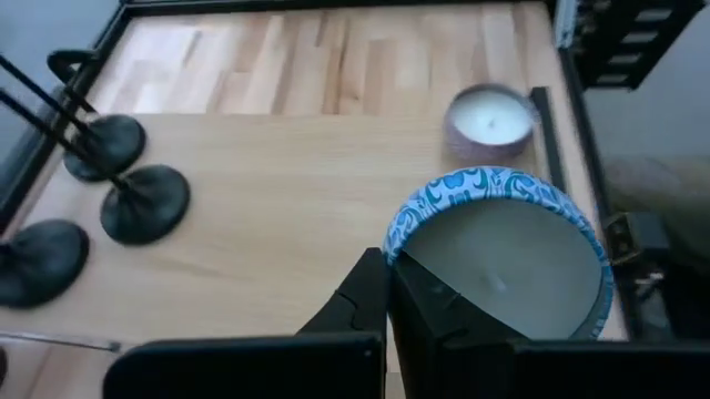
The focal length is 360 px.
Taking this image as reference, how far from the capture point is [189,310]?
0.296 metres

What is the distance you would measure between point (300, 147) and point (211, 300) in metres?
0.183

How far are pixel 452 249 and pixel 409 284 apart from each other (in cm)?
3.3

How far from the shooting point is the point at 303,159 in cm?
38.9

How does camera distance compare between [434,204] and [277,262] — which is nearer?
[434,204]

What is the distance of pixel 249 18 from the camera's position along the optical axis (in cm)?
54.9

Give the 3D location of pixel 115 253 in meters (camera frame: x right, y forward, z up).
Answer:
(-0.221, 0.325, -0.047)

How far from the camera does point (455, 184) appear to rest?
0.311 ft

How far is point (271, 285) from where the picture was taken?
30.9 centimetres

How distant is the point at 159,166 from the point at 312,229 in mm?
180

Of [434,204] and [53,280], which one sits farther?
[53,280]

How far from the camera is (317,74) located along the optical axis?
47.1 cm

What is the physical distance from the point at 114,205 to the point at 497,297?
36.4cm

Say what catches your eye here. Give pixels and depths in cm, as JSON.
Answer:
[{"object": "blue-patterned candle tin", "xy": [499, 249], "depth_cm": 10.9}]

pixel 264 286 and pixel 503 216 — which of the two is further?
pixel 264 286

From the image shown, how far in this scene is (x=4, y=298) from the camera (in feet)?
0.974

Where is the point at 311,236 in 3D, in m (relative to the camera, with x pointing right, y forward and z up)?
(-0.044, 0.337, -0.032)

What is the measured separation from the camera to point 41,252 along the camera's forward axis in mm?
307
